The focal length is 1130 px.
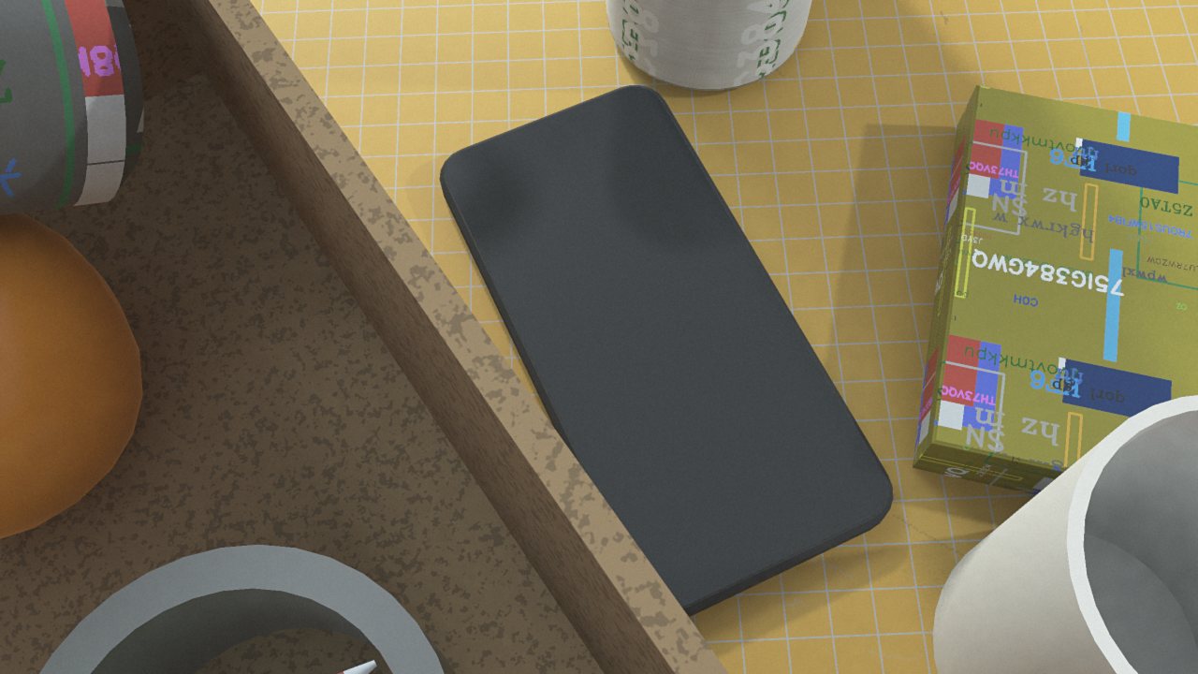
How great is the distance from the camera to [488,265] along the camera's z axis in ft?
1.085

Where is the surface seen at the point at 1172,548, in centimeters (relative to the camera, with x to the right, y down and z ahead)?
(14.2, 5.2, 28.2)

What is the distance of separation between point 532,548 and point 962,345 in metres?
0.127

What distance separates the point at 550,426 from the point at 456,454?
12.6 cm

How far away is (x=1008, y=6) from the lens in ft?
1.244

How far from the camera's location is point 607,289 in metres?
0.327

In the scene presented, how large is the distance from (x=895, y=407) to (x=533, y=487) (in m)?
0.152

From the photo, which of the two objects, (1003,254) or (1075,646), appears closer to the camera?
(1075,646)

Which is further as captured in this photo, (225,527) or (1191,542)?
(225,527)

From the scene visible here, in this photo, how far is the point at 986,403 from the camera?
297 millimetres

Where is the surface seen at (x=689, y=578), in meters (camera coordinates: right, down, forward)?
(0.023, 0.062, 0.292)

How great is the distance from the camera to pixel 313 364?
324 mm

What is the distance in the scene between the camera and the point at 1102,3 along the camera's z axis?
379 millimetres

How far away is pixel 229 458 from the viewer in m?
0.312

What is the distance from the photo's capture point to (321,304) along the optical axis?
33.2 centimetres

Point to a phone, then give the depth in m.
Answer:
(664, 345), 0.320 m

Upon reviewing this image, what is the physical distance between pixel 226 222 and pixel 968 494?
0.230 metres
